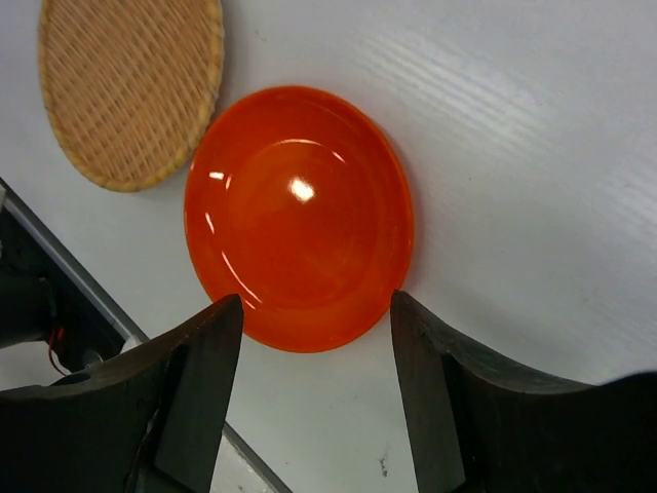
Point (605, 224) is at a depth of 17.5 cm.
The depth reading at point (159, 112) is 27.5 cm.
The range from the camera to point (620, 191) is 17.0 cm.
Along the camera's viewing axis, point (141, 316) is 32.9 cm out.
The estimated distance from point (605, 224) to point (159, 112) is 26.9 cm.
